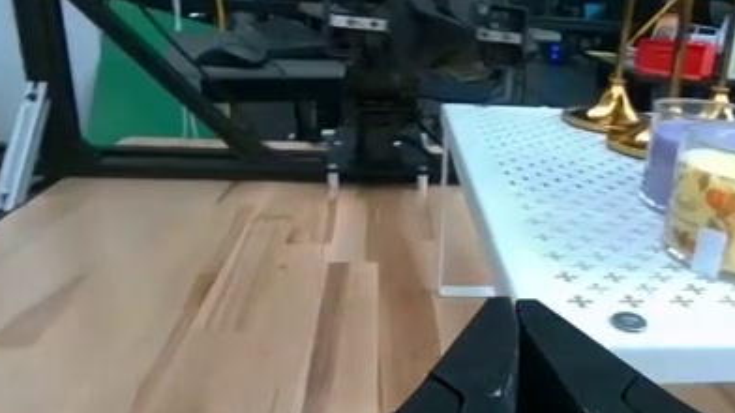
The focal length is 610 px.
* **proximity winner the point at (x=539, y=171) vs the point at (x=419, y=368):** the point at (x=539, y=171)
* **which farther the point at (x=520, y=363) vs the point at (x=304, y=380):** the point at (x=304, y=380)
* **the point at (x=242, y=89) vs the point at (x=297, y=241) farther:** the point at (x=242, y=89)
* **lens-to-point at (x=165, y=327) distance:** 460 mm
